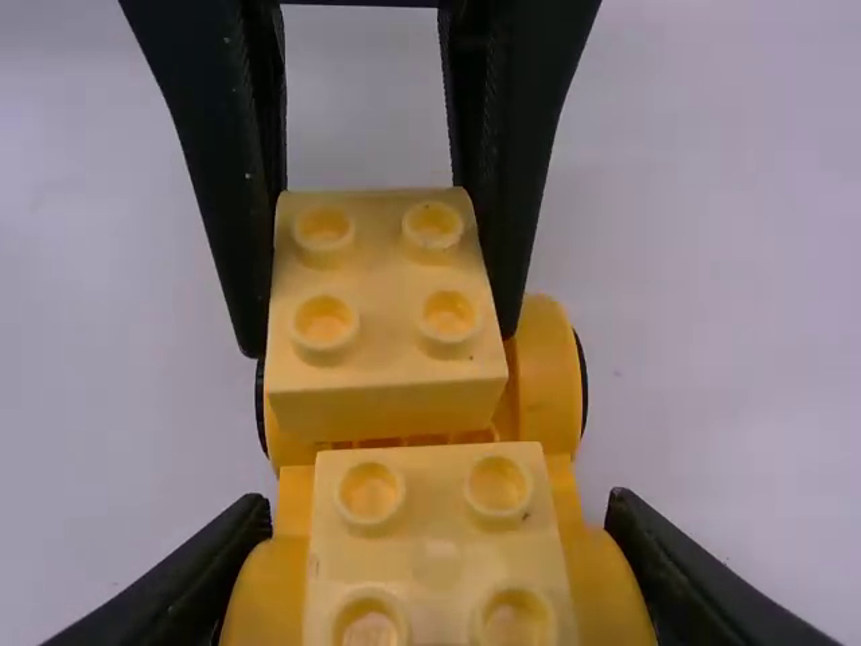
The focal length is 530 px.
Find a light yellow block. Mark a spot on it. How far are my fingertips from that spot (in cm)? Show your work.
Where the fingertips would meet: pixel (436, 522), depth ~ 9.5 cm
Light yellow block: pixel (435, 548), depth ~ 6.6 cm
Ahead = object depth - fingertip depth = 6.6 - 9.5 = -2.9 cm
Right of the fingertips ~ 0.0 cm
Down from the fingertips ~ -0.7 cm
Straight-line distance = sqrt(ahead**2 + right**2 + down**2) = sqrt((-2.9)**2 + 0.0**2 + (-0.7)**2) = 3.0 cm
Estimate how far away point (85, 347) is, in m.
0.129
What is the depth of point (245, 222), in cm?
7.1
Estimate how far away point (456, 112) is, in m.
0.102
